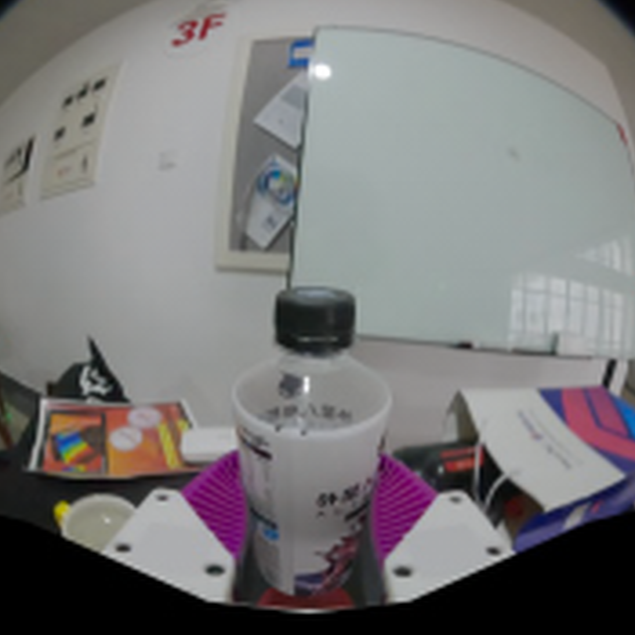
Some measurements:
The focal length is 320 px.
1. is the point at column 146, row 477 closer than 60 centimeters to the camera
yes
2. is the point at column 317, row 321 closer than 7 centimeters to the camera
no
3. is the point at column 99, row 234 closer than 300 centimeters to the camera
yes
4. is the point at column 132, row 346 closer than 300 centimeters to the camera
yes
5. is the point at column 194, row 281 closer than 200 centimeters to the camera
yes
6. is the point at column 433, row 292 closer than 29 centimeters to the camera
no
